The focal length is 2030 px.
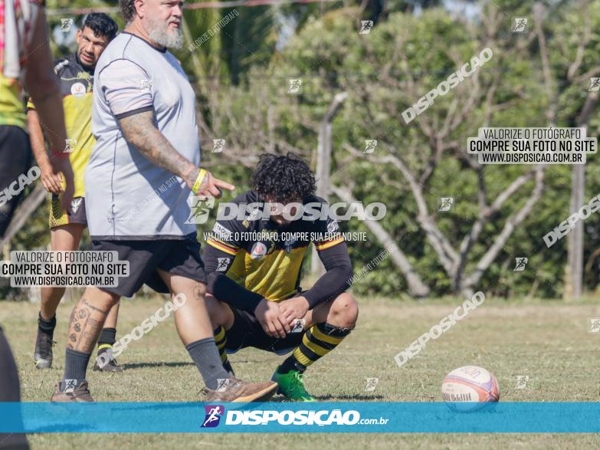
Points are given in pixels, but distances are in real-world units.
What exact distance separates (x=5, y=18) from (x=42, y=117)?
1.09 m

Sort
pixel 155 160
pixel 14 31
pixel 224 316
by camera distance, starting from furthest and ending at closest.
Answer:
pixel 224 316 > pixel 155 160 > pixel 14 31

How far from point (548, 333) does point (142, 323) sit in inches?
176

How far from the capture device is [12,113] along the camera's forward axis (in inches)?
287

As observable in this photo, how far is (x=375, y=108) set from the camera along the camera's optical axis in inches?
1160

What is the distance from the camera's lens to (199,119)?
98.2 ft

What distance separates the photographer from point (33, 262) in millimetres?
25225

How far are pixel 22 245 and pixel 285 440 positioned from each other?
763 inches

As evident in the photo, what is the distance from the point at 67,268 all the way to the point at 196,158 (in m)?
5.88

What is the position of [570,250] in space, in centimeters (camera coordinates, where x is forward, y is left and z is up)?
(2815, -375, -35)

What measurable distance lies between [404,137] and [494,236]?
76.8 inches

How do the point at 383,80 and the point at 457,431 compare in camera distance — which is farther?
the point at 383,80

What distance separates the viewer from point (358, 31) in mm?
30268

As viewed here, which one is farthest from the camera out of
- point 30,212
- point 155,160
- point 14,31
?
point 30,212

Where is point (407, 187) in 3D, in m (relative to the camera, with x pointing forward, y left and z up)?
(29.15, -1.54, 0.54)

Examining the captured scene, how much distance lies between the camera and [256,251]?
12.6 metres

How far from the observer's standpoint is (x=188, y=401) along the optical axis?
37.8 feet

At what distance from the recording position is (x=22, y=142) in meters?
7.30

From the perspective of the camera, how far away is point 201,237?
28184 mm

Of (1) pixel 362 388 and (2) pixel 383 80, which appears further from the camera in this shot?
(2) pixel 383 80

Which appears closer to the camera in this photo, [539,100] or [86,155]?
[86,155]

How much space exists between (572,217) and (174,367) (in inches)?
539

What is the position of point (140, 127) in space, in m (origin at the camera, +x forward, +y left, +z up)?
(9.62, 0.76, 0.46)
